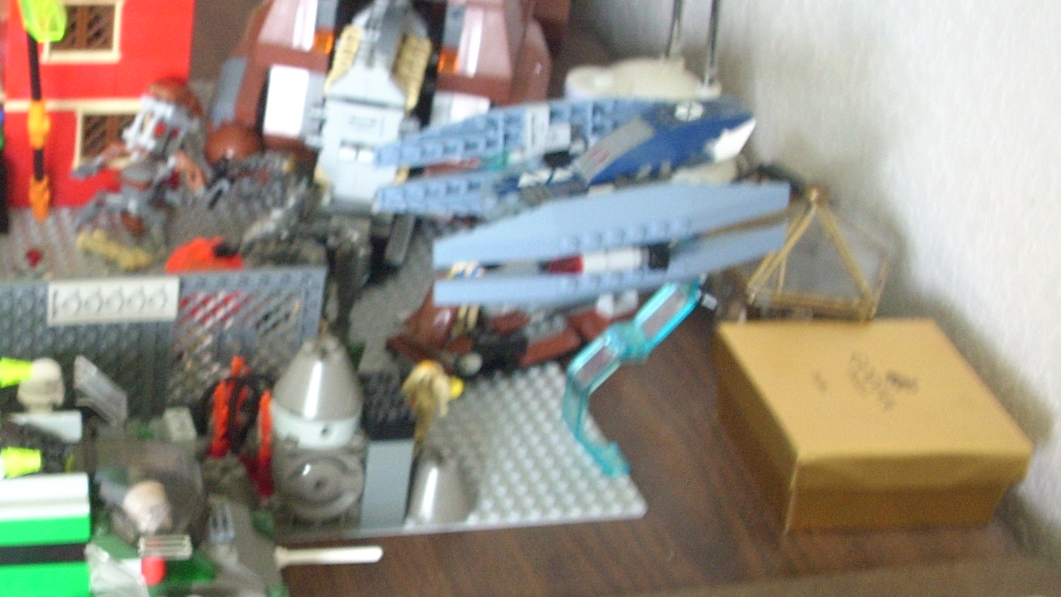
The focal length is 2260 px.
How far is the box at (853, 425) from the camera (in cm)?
87.7
